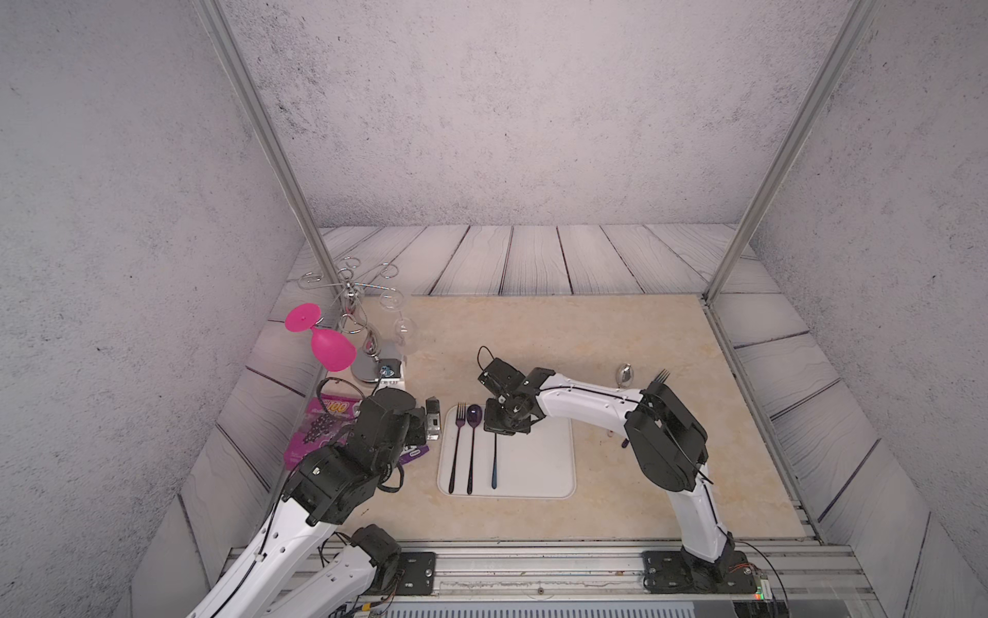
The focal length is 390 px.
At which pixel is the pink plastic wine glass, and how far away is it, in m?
(333, 349), 0.878 m
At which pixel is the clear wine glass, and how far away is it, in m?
(408, 337), 0.957 m
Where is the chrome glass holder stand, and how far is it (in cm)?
(355, 296), 83.7 cm
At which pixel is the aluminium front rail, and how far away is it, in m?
(791, 575), 0.756 m
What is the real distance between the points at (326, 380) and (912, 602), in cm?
101.2
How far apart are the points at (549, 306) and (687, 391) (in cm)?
45.7
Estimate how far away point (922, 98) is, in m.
0.63
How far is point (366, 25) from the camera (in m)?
0.74
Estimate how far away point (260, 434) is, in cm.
86.1
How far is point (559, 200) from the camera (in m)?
1.02
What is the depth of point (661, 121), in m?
0.88
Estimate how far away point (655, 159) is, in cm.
94.1
